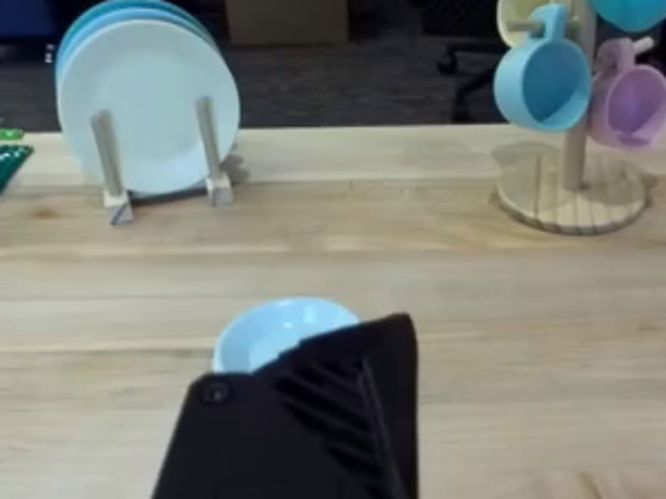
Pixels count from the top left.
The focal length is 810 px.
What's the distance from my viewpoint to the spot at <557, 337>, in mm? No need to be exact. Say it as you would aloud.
four hundred thirty-eight millimetres
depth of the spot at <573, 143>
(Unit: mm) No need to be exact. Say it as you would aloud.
five hundred thirty-two millimetres
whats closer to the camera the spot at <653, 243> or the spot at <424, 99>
the spot at <653, 243>
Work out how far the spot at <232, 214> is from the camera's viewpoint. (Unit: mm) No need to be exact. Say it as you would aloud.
five hundred sixty-nine millimetres
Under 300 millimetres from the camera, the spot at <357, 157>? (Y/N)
N
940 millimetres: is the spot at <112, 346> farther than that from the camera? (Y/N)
N
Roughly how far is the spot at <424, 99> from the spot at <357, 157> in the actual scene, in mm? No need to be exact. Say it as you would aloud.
two thousand two hundred eleven millimetres
